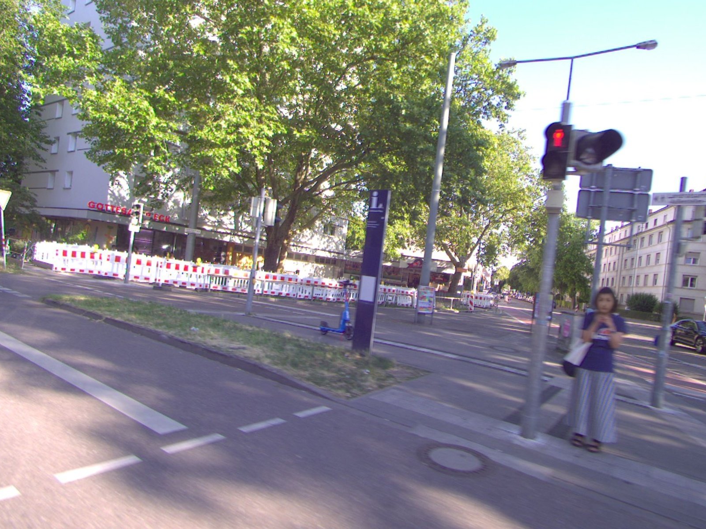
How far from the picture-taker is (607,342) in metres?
4.29

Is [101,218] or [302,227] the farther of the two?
[302,227]

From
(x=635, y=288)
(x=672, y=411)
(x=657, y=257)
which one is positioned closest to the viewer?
(x=672, y=411)

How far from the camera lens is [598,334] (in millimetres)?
4306

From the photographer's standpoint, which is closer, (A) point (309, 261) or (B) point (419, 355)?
(B) point (419, 355)

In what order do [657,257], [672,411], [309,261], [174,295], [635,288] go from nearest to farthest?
1. [672,411]
2. [174,295]
3. [309,261]
4. [657,257]
5. [635,288]

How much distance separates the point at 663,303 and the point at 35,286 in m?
62.0

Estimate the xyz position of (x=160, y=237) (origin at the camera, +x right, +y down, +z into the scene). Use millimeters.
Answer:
(-15320, -2064, 35979)

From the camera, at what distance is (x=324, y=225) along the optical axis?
4145cm

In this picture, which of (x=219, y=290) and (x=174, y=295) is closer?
(x=174, y=295)

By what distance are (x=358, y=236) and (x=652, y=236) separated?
46.2 metres

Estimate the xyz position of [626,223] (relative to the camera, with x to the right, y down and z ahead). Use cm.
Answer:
(623, -89, 958)

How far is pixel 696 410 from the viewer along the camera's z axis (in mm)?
6959

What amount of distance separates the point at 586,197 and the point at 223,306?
11.6 m

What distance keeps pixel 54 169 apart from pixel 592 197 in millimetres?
40102

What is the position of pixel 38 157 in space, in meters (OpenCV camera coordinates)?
(-26.47, -8.65, 38.77)

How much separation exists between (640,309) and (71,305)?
208 ft

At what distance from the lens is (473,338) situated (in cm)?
1172

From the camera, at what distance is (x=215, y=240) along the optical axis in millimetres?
35431

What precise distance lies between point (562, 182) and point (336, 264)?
1837 inches

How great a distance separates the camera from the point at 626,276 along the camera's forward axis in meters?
73.5

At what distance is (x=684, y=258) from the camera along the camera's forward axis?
5585cm

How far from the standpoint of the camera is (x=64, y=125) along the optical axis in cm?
3615
